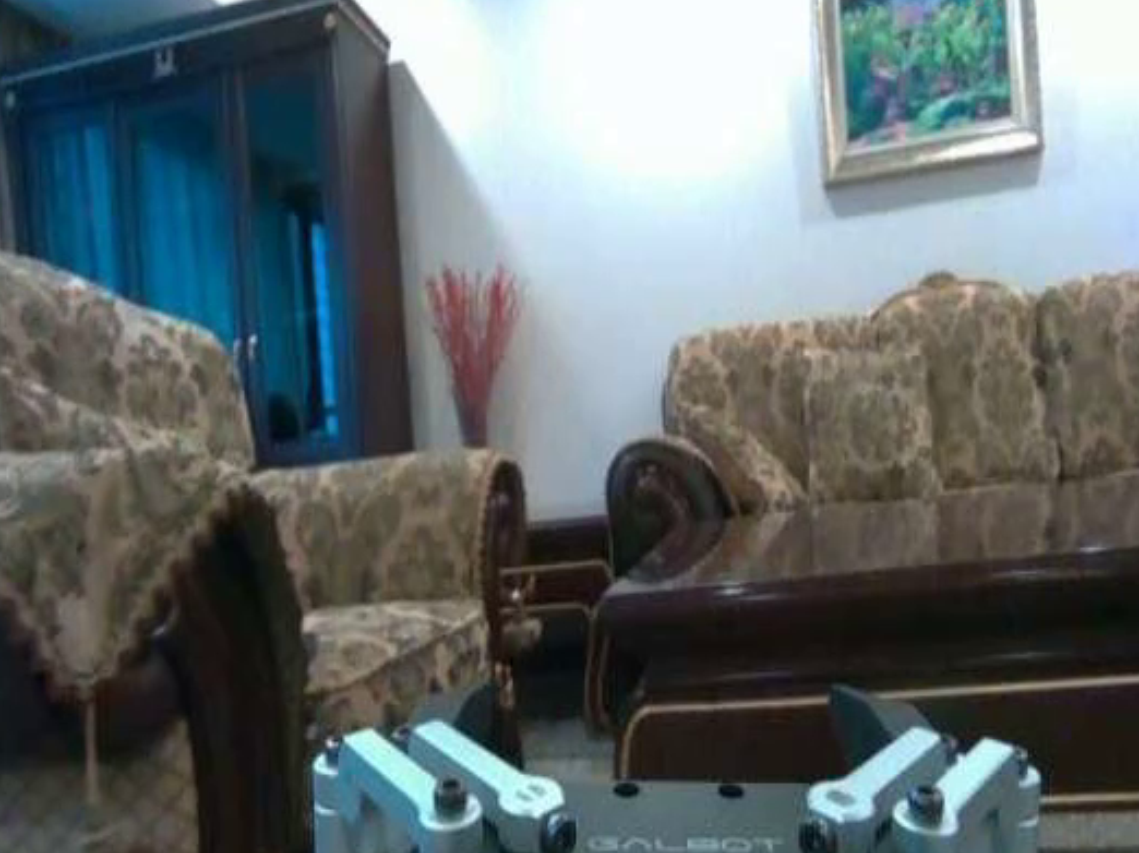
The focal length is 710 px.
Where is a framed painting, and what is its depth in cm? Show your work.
Location: (926, 22)
Edge pixels: (821, 65), (1035, 49)
Apparent size = √((1035 - 821)² + (65 - 49)²) = 215 px
Real size ≈ 76.9 cm
Depth = focal length · real size / apparent size = 710 · 76.9 / 215 = 253.9 cm
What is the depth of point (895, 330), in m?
2.454
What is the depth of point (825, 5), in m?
2.742
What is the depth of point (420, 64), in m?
3.052
